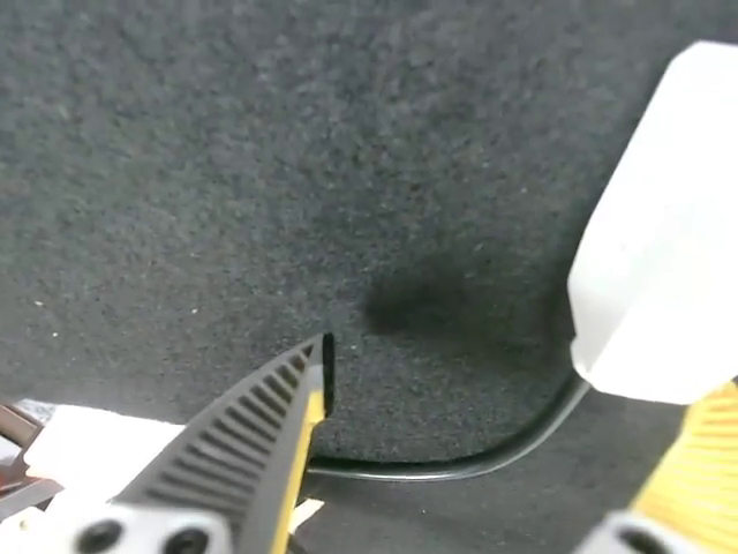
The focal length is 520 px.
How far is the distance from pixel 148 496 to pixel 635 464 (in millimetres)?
134

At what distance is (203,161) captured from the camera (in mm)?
107

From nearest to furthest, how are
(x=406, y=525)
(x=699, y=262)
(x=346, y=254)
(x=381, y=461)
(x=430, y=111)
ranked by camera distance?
(x=699, y=262) < (x=430, y=111) < (x=346, y=254) < (x=381, y=461) < (x=406, y=525)

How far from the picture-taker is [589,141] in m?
0.088

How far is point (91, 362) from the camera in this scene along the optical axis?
166mm

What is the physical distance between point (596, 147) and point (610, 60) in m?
0.015

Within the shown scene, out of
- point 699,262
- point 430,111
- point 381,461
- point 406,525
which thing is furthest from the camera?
point 406,525

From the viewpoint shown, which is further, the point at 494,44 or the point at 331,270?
the point at 331,270

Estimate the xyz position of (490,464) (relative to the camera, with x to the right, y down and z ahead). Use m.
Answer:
(0.041, 0.059, 0.161)

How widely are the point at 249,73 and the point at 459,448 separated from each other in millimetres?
125

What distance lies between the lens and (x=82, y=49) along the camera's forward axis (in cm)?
9.5

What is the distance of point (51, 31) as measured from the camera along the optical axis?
0.308 ft

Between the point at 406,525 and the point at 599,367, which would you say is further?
the point at 406,525

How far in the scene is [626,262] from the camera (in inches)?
3.24

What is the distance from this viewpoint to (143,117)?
0.336 ft

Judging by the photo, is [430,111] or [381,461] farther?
[381,461]

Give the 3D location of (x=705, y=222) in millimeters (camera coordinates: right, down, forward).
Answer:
(44, -6, 66)

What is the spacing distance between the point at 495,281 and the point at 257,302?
59 millimetres

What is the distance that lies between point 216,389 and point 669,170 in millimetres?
137

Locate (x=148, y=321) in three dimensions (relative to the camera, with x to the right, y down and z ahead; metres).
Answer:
(-0.058, 0.014, 0.147)

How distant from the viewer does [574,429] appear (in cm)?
14.4

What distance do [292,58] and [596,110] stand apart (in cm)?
5.0

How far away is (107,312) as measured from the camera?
14.7 centimetres
